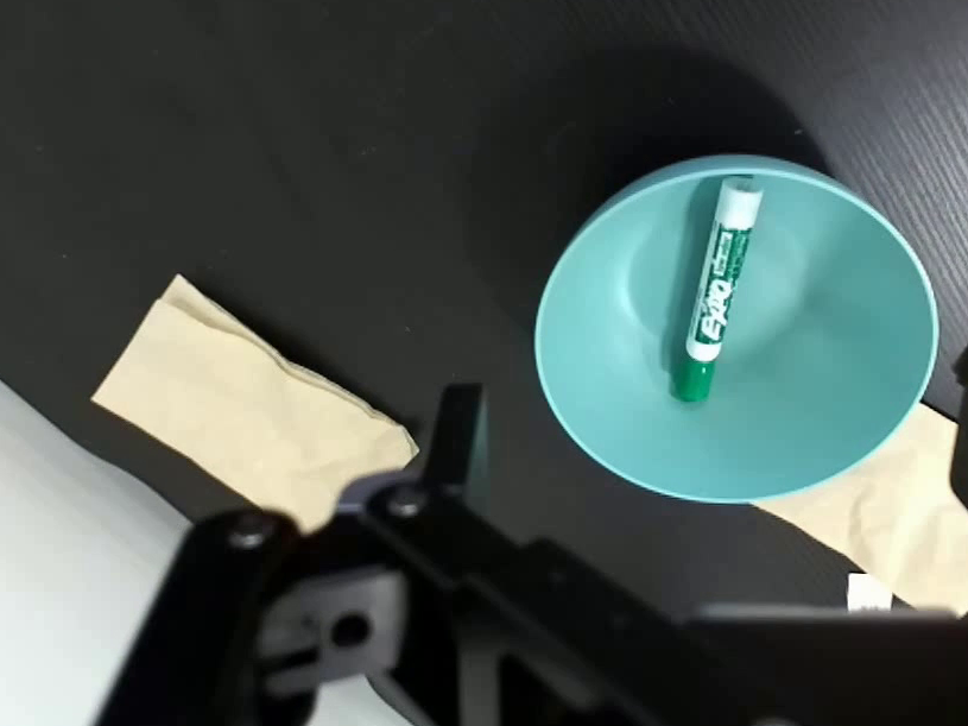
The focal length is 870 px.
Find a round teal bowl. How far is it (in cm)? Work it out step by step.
Pixel: (833, 387)
Edge pixels: (583, 225), (884, 443)
Apparent span = sqrt((884 - 583)^2 + (443 - 225)^2) = 372 px
Real span: about 17.3 cm
Depth = focal length * real span / apparent span = 870 * 17.3 / 372 = 40.5 cm
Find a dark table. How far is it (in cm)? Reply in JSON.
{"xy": [322, 101], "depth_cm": 40.3}
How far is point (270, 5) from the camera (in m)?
0.38
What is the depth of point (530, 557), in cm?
9.6
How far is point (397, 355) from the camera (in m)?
0.47
